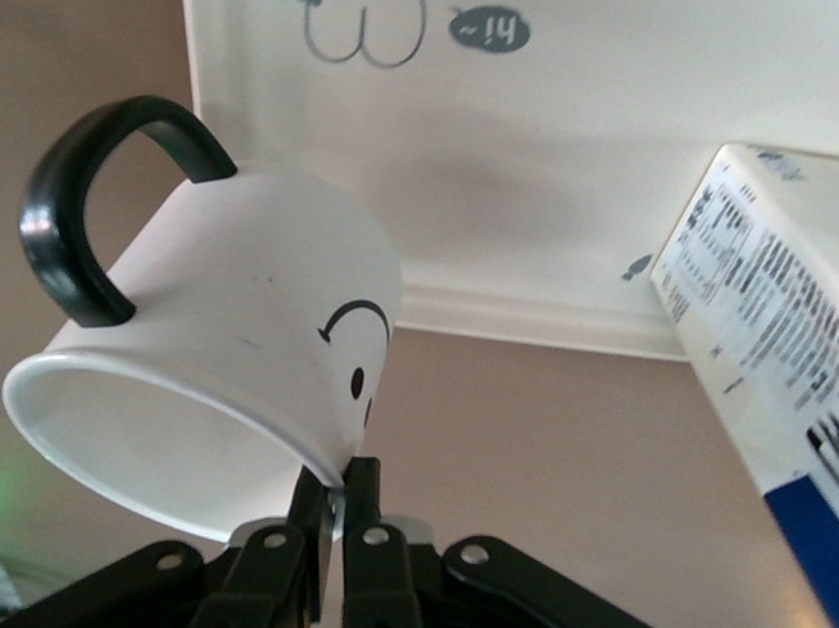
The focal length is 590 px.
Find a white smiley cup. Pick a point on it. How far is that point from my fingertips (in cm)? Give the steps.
Where the fingertips would meet: at (342, 491), depth: about 16.4 cm
White smiley cup: at (213, 367), depth: about 12.6 cm
Ahead = object depth - fingertip depth = 12.6 - 16.4 = -3.8 cm
Right of the fingertips: about -2.5 cm
Down from the fingertips: about -4.1 cm
Distance = sqrt(ahead^2 + right^2 + down^2) = sqrt((-3.8)^2 + (-2.5)^2 + (-4.1)^2) = 6.1 cm
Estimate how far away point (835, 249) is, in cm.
17.8
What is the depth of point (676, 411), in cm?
33.6
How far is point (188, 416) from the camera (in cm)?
19.8
